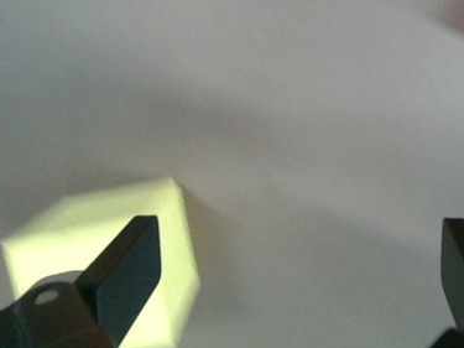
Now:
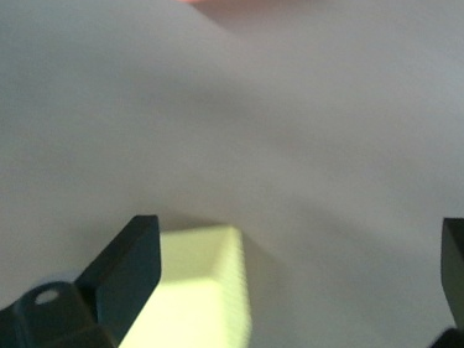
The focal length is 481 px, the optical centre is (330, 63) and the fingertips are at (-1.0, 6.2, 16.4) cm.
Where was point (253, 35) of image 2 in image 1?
out of view
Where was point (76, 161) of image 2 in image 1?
[10, 126]
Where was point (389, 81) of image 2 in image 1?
[321, 24]
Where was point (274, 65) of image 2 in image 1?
[204, 16]
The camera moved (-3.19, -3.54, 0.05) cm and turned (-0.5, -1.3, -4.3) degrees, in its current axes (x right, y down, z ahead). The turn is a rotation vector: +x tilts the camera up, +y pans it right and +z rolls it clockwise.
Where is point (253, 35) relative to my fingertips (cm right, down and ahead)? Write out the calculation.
Match in image 1: out of view, so can't triangulate
Depth ~ 26.9 cm
Right of the camera = (x - centre x) * depth / focal length = (253 - 330) * 26.9 / 481 = -4.3 cm
Down from the camera = (y - centre y) * depth / focal length = (35 - 63) * 26.9 / 481 = -1.6 cm
From the fingertips = (right, down, depth) - fingertips = (-4.3, -1.6, 26.9) - (-1.0, 6.2, 16.4) = (-3.3, -7.8, 10.5) cm
Between the fingers? no
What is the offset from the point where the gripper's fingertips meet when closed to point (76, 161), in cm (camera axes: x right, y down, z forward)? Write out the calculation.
Match in image 1: (10, 126)
Lens distortion: small
Without the rotation = (10, 126) rotated by (0.5, 1.3, 4.3) degrees = (22, 97)
Parallax in y = 97 - 161 = -64 px
Pixels from centre = 97 - 63 = 34 px
Depth = (focal length * move down - pixels from centre * move ahead) / parallax = (481 * (-3.54) - 34 * 0.05) / (-64) = (-1702.74 - 1.7) / (-64) = -1704.44 / (-64) = 26.6 cm
Right of the camera ~ -14.2 cm
Down from the camera ~ 5.5 cm
From the fingertips = (right, down, depth) - fingertips = (-14.2, 5.5, 26.6) - (-1.0, 6.2, 16.4) = (-13.2, -0.7, 10.2) cm
Between the fingers? no
